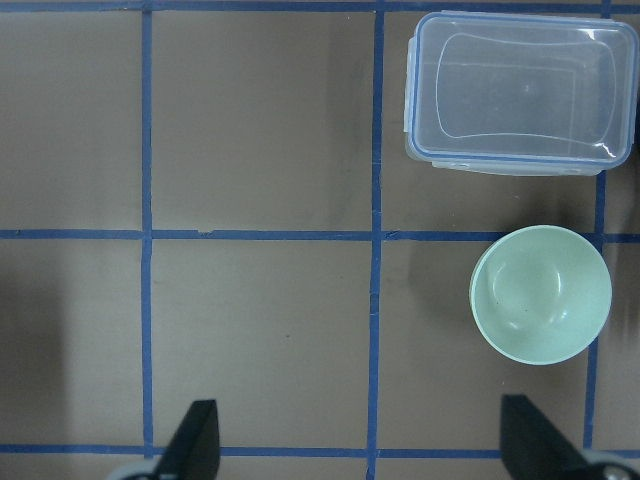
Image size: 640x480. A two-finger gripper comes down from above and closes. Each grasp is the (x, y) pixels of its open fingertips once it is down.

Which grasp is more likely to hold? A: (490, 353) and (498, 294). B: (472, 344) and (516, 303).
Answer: B

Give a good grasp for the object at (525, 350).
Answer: [[531, 284], [556, 218]]

